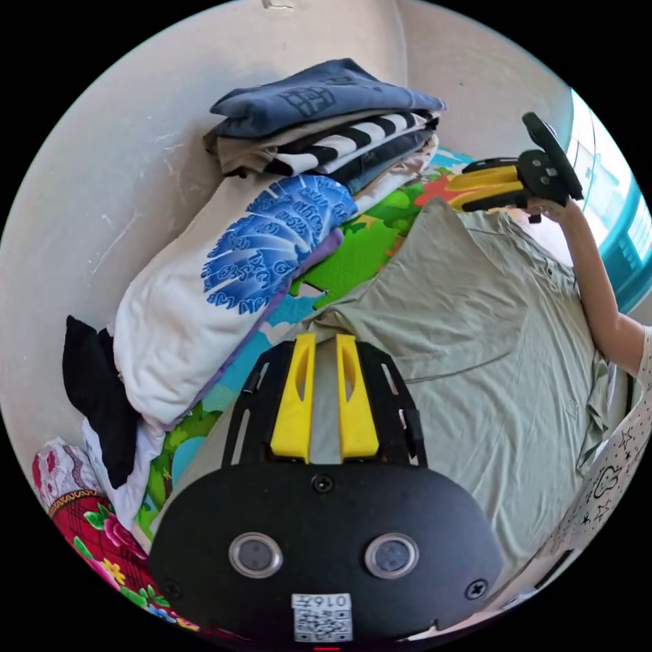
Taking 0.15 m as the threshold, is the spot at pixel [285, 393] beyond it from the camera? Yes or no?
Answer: No.
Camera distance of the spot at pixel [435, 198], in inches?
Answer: Roughly 13.1 in.
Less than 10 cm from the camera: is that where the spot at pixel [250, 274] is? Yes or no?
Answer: No.
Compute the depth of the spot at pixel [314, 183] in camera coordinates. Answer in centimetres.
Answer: Roughly 22.4 cm.
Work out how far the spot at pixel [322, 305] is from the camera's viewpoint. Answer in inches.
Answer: Roughly 11.5 in.
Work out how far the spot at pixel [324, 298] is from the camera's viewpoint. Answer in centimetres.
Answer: Roughly 29.6 cm.
